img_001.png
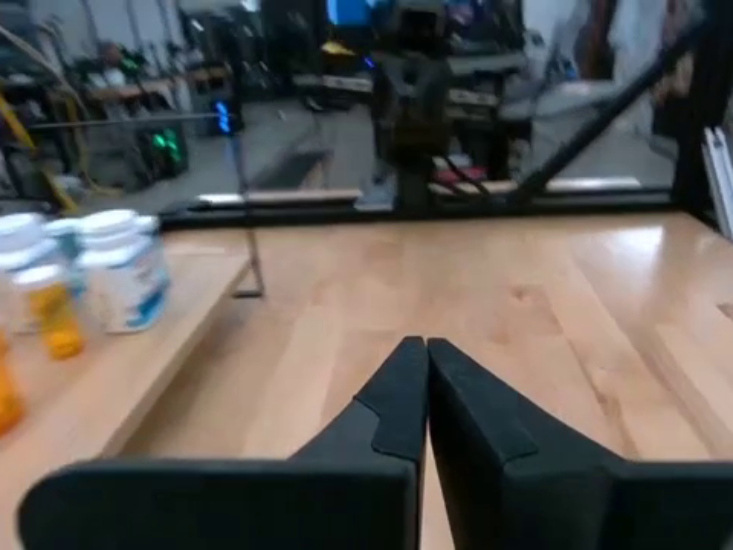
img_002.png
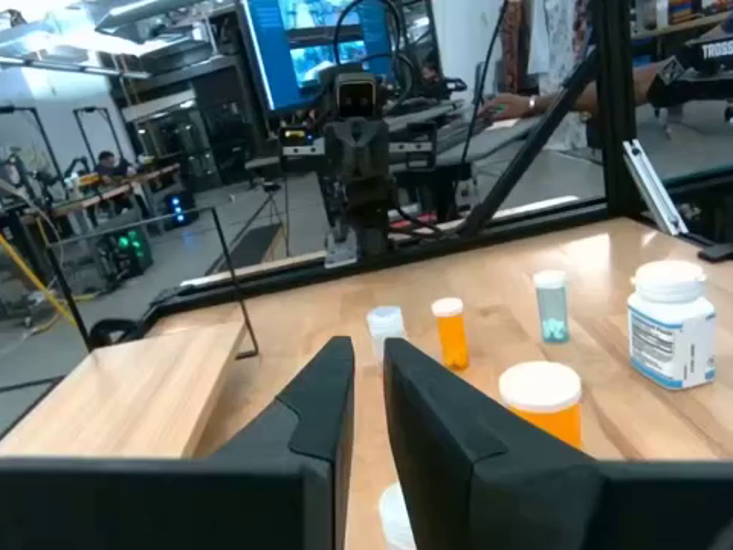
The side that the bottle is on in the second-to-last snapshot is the left.
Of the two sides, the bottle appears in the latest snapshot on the right.
